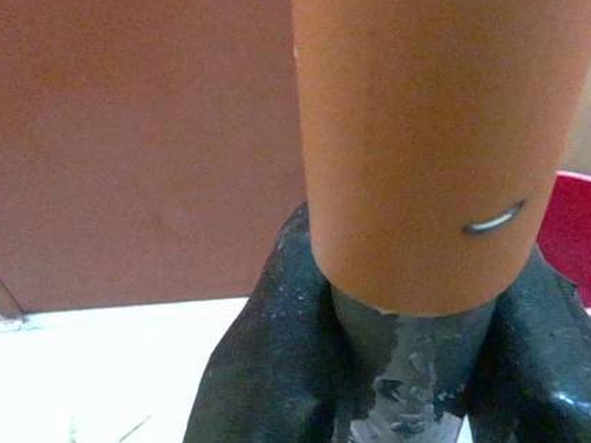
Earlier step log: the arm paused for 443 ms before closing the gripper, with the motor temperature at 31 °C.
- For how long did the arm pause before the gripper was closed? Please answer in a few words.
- 443 ms
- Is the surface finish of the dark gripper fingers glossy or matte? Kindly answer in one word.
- Glossy
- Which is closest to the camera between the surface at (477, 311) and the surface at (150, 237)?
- The surface at (477, 311).
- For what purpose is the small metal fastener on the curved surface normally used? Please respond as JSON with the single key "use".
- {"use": "holding sheets of material together"}
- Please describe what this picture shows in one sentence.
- An orange cylindrical object with a metal staple in it is positioned between two dark gripper fingers, with a brown panel, a white surface and a partly visible red object behind.
